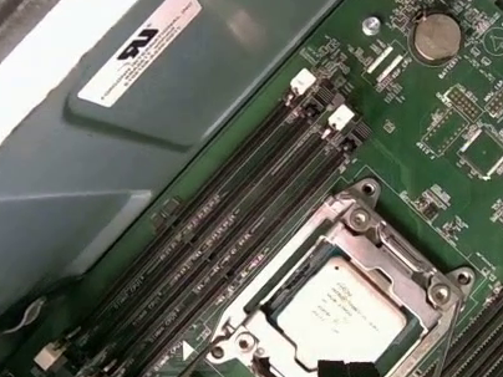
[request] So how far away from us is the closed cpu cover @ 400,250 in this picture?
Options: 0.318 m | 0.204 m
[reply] 0.204 m
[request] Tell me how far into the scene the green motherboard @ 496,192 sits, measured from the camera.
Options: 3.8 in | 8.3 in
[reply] 8.3 in
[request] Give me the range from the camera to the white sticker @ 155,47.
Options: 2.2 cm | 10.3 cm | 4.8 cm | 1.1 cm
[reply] 10.3 cm
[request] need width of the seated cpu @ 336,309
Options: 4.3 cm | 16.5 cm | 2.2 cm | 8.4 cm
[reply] 4.3 cm
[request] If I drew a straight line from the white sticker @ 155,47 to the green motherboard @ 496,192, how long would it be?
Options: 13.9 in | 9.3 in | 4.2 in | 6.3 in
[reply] 6.3 in
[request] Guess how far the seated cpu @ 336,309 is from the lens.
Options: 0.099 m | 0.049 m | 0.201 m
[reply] 0.201 m
